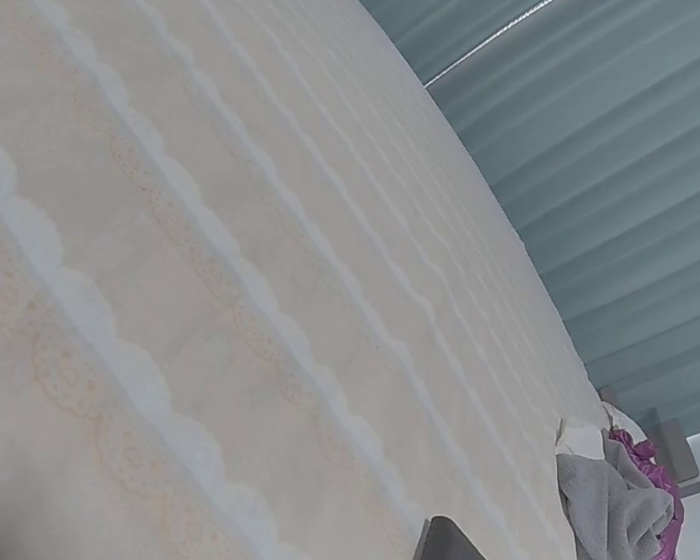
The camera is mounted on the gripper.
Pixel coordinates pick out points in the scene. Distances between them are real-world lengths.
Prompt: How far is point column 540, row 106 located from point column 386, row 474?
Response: 154.8 cm

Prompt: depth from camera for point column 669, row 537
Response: 51.3 cm

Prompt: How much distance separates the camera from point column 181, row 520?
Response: 10.8 cm

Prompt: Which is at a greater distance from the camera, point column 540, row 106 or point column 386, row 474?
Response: point column 540, row 106

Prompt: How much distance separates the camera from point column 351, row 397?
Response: 20.5 cm

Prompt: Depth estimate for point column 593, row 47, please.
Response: 131.8 cm

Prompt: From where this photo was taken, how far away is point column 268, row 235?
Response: 21.5 cm

